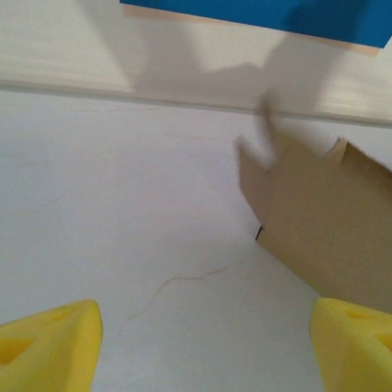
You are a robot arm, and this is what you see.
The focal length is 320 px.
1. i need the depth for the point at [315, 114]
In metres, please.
about 0.599 m
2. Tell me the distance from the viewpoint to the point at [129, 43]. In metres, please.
about 0.459 m
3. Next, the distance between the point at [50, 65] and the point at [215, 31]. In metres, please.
about 0.246 m
